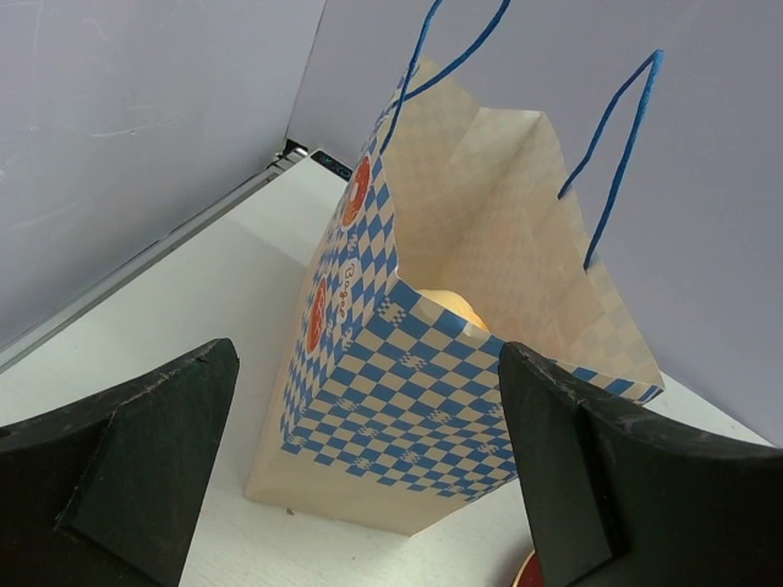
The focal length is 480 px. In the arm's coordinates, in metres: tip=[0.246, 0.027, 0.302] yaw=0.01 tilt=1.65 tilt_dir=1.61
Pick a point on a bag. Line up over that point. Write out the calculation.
Bag: at (384, 434)
Going straight down, the gripper lands at: (205, 580)
Error right in the image ≈ 0.065 m
Error up in the image ≈ 0.049 m
Image right, in the arm's axes = (cos(yaw), sin(yaw)) = (cos(0.01), sin(0.01)) = (1.000, 0.010)
Image up, in the arm's axes = (-sin(yaw), cos(yaw)) = (-0.010, 1.000)
Move = error right × image right + error up × image up = 0.065 × (1.000, 0.010) + 0.049 × (-0.010, 1.000) = (0.065, 0.050) m
Goal = tip + move = (0.246, 0.027) + (0.065, 0.050) = (0.311, 0.077) m
Length of the move = √(0.065² + 0.050²) = 0.082 m
Already lined up (within 0.02 m)? 0.082 ≥ 0.02, so no
